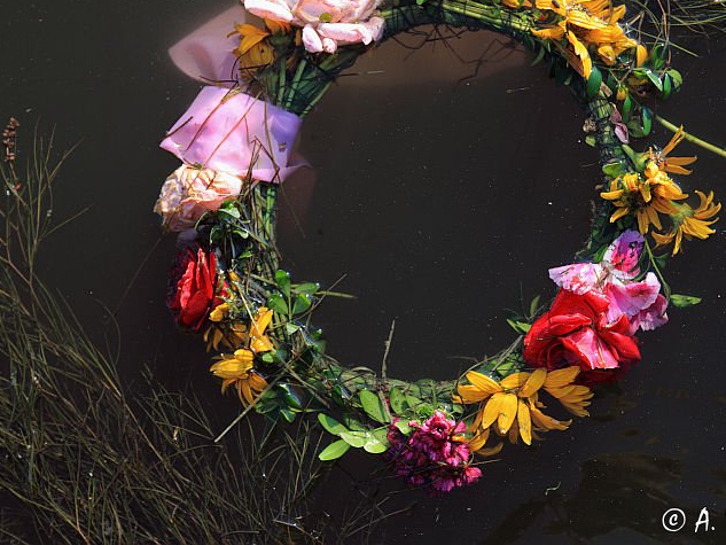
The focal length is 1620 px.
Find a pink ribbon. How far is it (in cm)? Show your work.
Pixel: (229, 113)
Opposite edges: (193, 32), (259, 179)
Span in pixels = √((259 − 193)² + (179 − 32)²) = 161 px
Actual span ≈ 10.1 cm
Distance = focal length × actual span ÷ span in pixels = 1620 × 10.1 ÷ 161 = 101.6 cm
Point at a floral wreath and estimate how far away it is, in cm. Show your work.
Pixel: (265, 154)
Opposite edges: (173, 57), (664, 314)
Span in pixels = √((664 − 173)² + (314 − 57)²) = 554 px
Actual span ≈ 34.5 cm
Distance = focal length × actual span ÷ span in pixels = 1620 × 34.5 ÷ 554 = 100.9 cm
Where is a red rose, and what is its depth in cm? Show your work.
Pixel: (580, 336)
Opposite edges: (527, 333), (637, 342)
Span in pixels = √((637 − 527)² + (342 − 333)²) = 110 px
Actual span ≈ 6.7 cm
Distance = focal length × actual span ÷ span in pixels = 1620 × 6.7 ÷ 110 = 98.7 cm
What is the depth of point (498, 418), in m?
0.999
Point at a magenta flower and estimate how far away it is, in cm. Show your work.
Pixel: (618, 283)
Opposite edges: (553, 267), (668, 319)
Span in pixels = √((668 − 553)² + (319 − 267)²) = 126 px
Actual span ≈ 7.8 cm
Distance = focal length × actual span ÷ span in pixels = 1620 × 7.8 ÷ 126 = 100.3 cm
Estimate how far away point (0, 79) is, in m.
1.110
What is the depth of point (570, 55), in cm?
100.4
